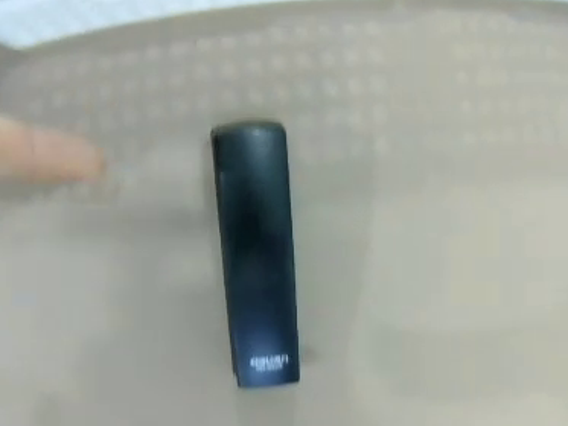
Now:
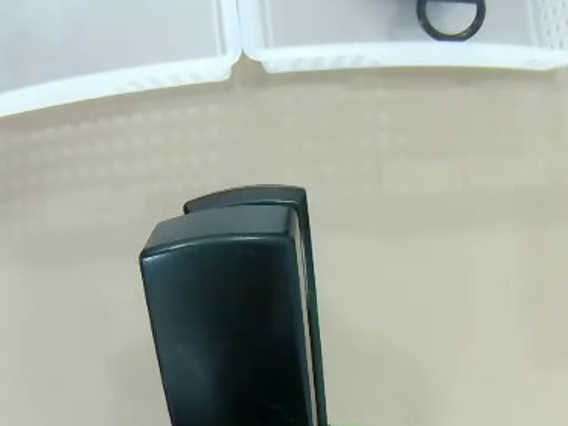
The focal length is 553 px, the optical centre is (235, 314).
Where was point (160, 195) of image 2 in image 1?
[312, 133]
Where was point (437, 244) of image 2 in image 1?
out of view
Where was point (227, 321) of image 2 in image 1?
moved
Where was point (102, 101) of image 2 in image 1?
[226, 14]
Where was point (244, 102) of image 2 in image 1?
[407, 24]
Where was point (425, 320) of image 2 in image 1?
out of view
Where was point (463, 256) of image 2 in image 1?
out of view
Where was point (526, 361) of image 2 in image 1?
out of view
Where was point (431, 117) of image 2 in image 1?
out of view
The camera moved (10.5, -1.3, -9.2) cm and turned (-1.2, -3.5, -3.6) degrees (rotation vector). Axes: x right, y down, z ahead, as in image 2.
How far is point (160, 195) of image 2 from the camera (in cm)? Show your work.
Match in image 1: (312, 133)
Lens distortion: too large to triangulate
Depth by eye ≈ 34.1 cm
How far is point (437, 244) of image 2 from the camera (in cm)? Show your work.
Match in image 1: out of view, so can't triangulate
Depth by eye ≈ 33.6 cm
